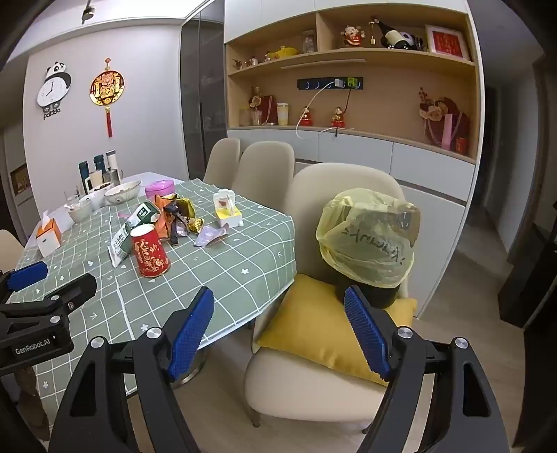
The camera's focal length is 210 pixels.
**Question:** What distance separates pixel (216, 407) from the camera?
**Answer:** 0.705 m

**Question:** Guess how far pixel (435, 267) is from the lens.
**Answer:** 0.908 m

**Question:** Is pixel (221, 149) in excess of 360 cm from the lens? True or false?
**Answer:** false

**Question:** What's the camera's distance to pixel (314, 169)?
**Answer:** 0.620 m

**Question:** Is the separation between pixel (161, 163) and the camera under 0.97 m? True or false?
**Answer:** false

